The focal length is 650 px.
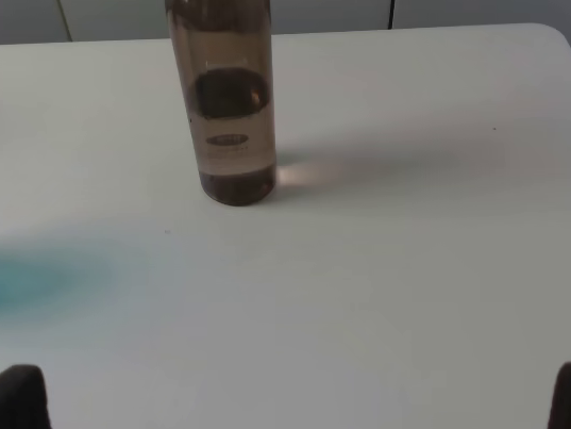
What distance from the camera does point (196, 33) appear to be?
15.36 inches

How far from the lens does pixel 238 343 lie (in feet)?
1.37

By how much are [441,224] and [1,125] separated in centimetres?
39.0

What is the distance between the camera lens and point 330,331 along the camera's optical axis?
0.42m

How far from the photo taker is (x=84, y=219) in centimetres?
49.7

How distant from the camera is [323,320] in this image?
16.92 inches

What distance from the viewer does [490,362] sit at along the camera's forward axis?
0.41 meters

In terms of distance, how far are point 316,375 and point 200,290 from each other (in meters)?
0.10

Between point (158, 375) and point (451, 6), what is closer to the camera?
point (158, 375)

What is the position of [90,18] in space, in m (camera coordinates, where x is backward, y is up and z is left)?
(-0.843, 0.253, 0.252)

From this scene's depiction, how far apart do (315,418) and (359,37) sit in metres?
0.42

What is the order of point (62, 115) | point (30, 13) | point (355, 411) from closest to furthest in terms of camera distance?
point (355, 411) < point (62, 115) < point (30, 13)

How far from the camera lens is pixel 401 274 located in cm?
45.6

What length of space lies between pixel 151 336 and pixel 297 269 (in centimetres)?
11.0

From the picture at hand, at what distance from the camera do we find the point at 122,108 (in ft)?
1.96

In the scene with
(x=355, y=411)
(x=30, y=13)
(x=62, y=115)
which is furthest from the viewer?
(x=30, y=13)

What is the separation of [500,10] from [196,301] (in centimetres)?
62.1

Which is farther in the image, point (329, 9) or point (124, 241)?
point (329, 9)

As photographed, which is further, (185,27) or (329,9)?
(329,9)

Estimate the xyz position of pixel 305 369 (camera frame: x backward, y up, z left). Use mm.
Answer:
(-405, -97, -13)

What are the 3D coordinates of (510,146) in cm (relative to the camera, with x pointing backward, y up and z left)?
(-54.8, 5.7, -18.9)

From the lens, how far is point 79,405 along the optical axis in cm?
39.1

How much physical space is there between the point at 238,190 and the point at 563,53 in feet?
1.20
